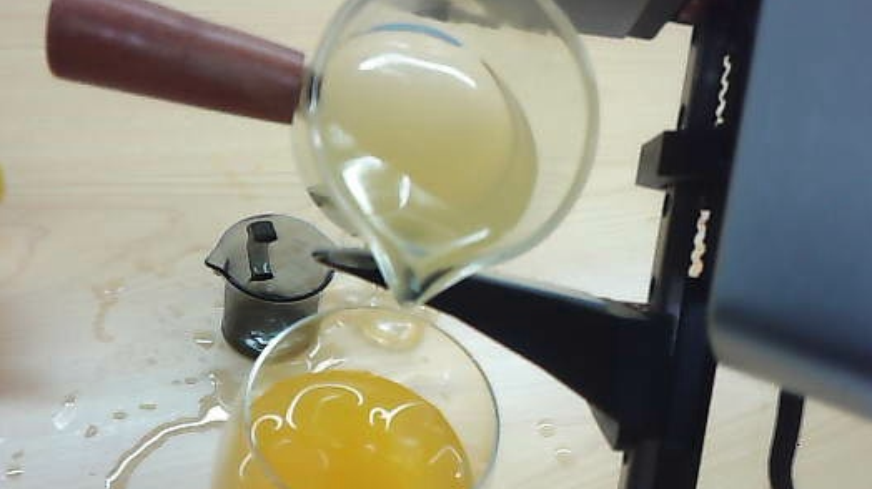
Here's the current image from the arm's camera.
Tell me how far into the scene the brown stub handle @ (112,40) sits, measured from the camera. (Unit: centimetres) about 14cm
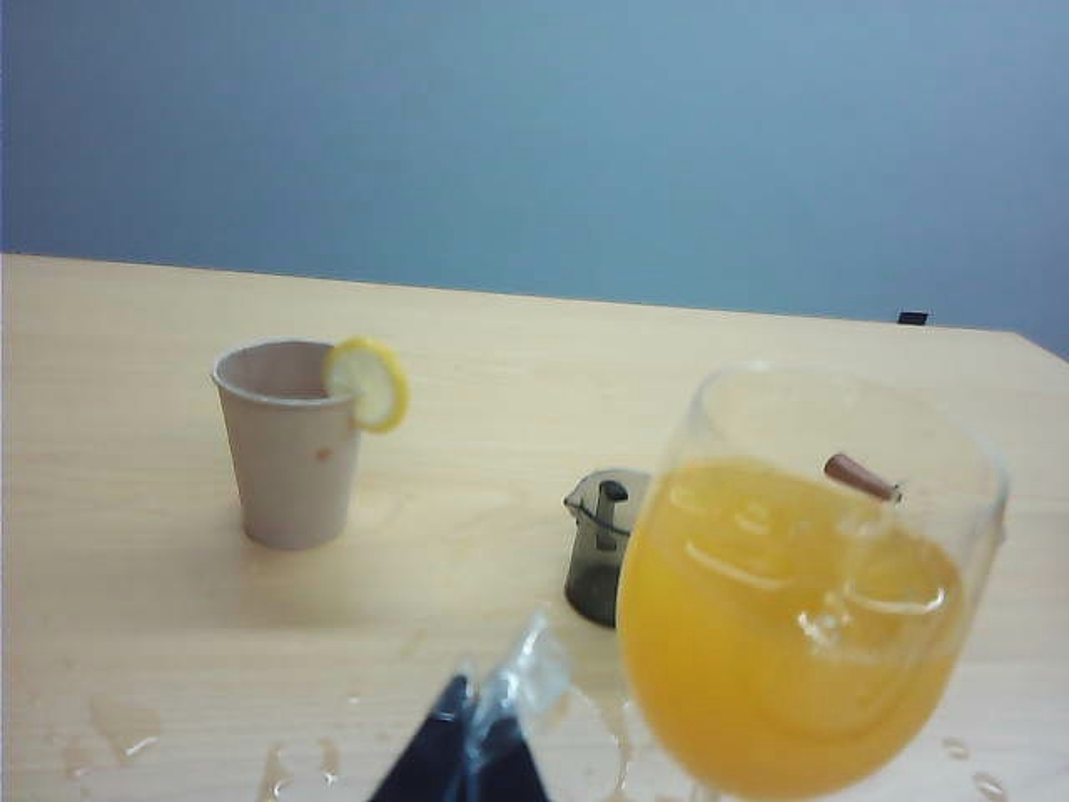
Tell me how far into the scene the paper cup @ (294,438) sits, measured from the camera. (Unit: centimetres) about 36cm
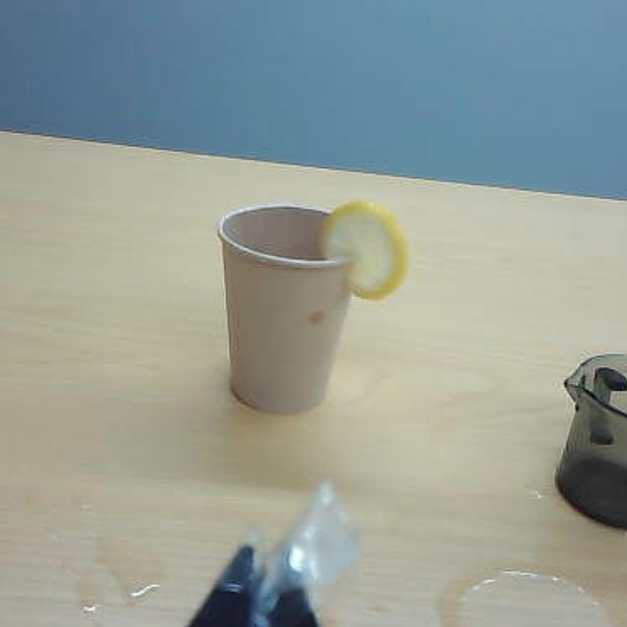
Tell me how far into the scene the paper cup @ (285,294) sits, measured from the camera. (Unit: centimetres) about 36cm
